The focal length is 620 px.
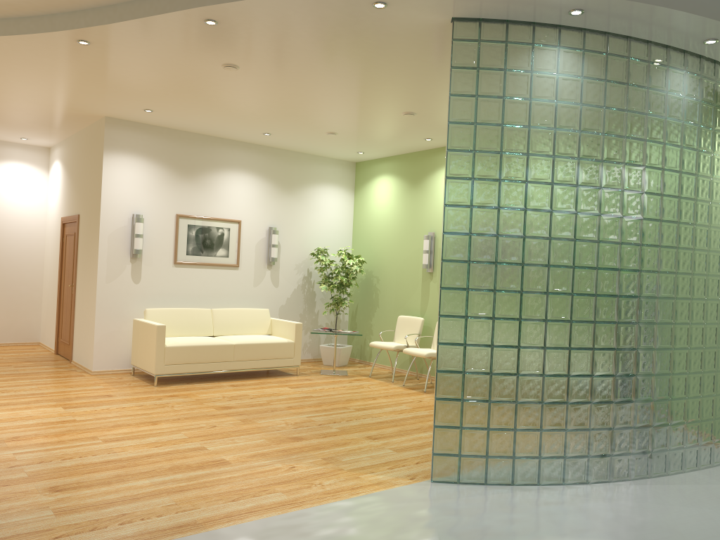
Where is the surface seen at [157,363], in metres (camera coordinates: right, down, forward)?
(-2.44, 1.13, 7.50)

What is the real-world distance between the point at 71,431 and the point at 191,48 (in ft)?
11.4

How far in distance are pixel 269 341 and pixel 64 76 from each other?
4.03 m

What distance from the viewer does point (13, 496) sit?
3.85m

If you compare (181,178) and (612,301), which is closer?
(612,301)

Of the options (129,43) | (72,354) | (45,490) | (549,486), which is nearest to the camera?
(45,490)

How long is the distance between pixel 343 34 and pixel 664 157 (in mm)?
2682

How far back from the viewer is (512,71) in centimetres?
450

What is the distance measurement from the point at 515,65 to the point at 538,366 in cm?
219

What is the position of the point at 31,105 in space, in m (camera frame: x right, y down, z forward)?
(-4.04, -2.03, 7.67)

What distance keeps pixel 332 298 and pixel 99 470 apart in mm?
6187

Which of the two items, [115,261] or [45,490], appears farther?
[115,261]

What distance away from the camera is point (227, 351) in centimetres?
806

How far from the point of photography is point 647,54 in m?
4.75

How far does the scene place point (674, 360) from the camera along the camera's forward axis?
4925 mm

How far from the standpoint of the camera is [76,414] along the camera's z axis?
5.96 metres

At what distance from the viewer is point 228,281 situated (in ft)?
30.2

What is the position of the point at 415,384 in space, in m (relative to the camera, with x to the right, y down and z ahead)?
(0.76, 1.56, 8.46)

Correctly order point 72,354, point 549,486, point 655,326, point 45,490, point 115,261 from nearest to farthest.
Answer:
point 45,490 → point 549,486 → point 655,326 → point 115,261 → point 72,354

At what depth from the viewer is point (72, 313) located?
8.93m

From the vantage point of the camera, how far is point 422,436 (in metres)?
5.74

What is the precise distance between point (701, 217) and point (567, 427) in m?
2.07
